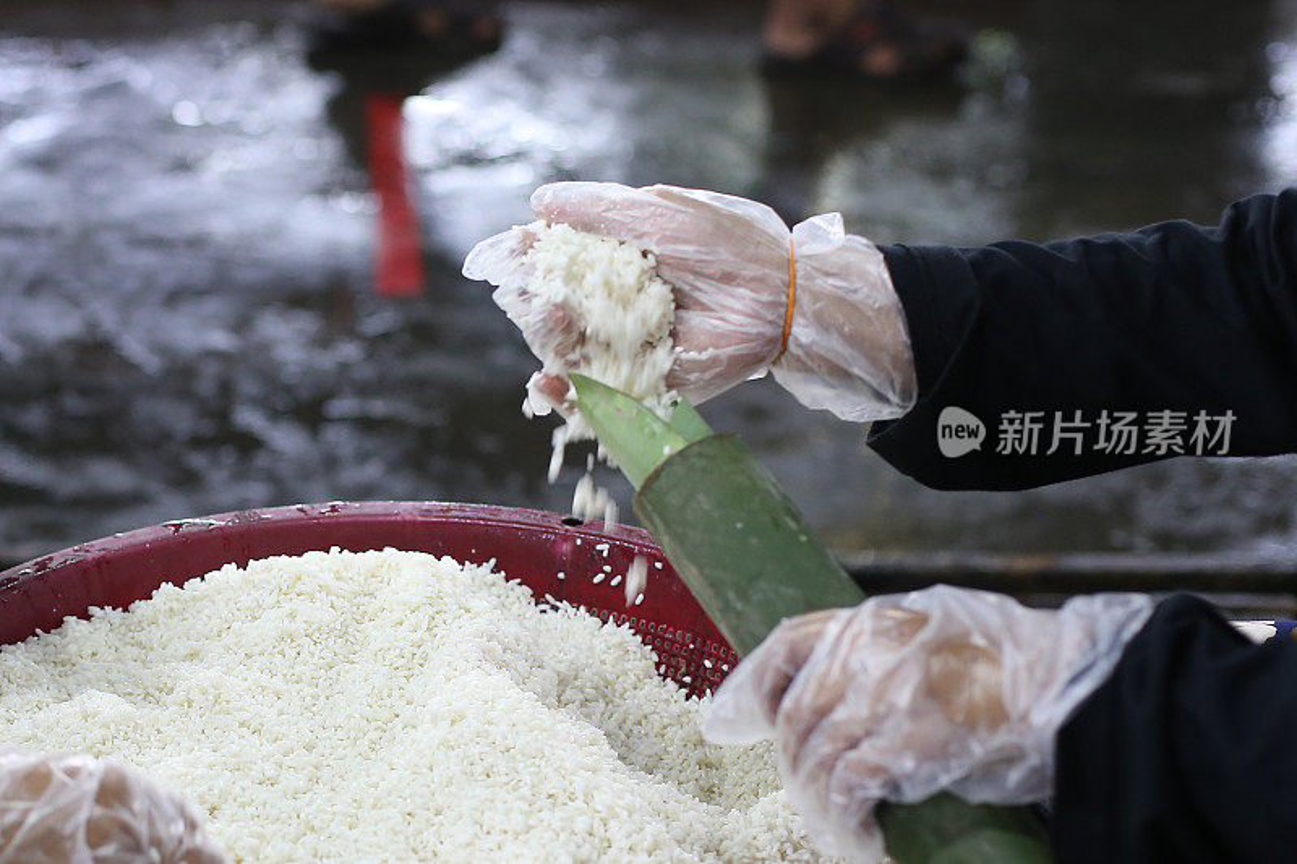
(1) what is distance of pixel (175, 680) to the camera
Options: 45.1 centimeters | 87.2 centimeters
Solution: 87.2 centimeters
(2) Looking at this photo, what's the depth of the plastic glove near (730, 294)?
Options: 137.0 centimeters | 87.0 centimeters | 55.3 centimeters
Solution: 87.0 centimeters
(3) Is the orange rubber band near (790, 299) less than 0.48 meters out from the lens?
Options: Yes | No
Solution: No
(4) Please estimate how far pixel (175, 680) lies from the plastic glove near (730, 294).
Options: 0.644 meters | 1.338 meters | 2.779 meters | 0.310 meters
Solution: 0.310 meters
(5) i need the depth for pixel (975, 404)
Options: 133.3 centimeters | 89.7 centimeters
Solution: 89.7 centimeters
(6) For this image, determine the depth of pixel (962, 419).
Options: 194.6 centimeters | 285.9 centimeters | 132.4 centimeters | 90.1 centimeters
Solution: 90.1 centimeters
